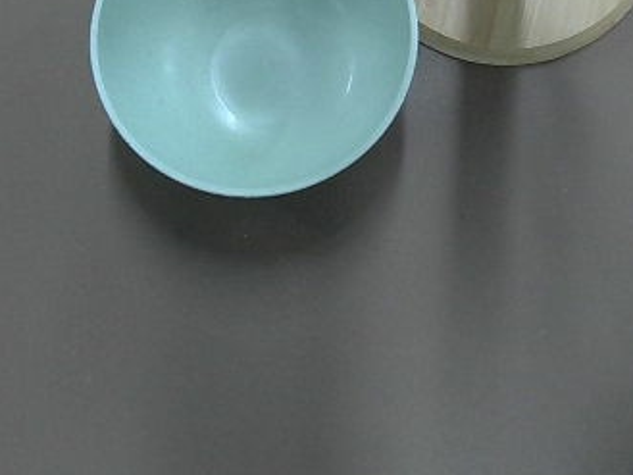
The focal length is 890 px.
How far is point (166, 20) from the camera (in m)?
0.398
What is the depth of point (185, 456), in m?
0.391
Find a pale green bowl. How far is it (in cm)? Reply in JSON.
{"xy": [256, 16], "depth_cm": 41.5}
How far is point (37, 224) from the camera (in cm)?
41.1
